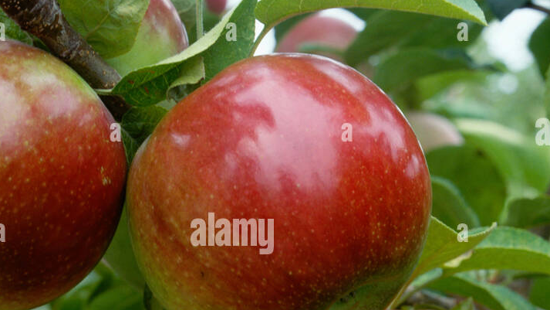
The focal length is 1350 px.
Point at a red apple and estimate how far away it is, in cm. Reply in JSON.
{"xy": [281, 205], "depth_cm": 36.5}
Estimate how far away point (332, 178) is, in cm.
36.6
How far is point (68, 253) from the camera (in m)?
0.383
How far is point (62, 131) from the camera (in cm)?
37.0
